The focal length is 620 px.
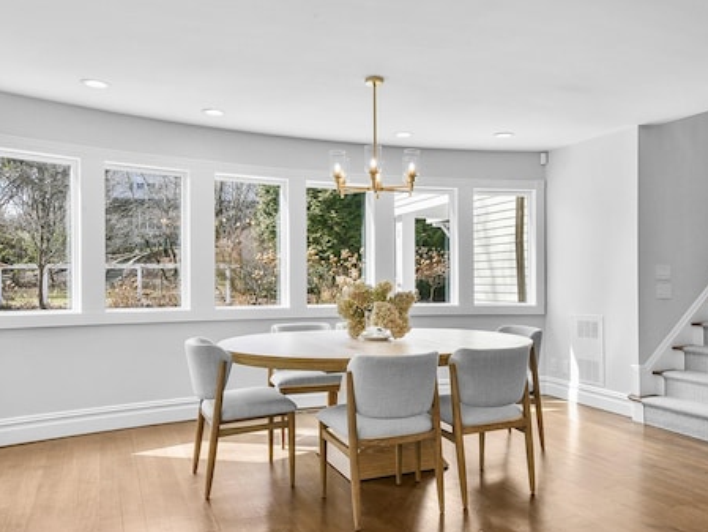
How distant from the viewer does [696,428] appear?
14.8 feet

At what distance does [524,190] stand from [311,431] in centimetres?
338

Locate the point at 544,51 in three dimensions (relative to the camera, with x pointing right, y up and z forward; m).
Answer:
(1.10, 1.23, 3.52)

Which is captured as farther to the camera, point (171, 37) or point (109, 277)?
point (109, 277)

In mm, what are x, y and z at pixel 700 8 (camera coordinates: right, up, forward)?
(1663, 1231, 2910)

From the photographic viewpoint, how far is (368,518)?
3.09 metres

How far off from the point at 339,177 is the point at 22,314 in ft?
8.68

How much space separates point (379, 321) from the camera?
381 cm

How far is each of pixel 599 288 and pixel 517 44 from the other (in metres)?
2.99

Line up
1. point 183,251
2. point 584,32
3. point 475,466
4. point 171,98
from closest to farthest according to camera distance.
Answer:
point 584,32, point 475,466, point 171,98, point 183,251

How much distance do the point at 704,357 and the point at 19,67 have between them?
5.47 meters

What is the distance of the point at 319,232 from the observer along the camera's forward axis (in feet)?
19.8

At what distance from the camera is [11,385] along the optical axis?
182 inches

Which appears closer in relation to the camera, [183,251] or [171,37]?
[171,37]

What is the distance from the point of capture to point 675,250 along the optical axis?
5.27 m

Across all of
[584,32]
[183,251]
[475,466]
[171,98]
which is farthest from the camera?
[183,251]

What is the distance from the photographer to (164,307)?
5388mm

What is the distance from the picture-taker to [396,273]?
6247 mm

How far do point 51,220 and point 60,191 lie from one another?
0.77 ft

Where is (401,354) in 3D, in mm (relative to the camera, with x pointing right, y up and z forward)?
(241, -446, 3098)

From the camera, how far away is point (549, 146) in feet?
20.1

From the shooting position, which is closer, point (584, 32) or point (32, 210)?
point (584, 32)

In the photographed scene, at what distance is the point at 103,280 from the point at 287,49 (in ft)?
8.35
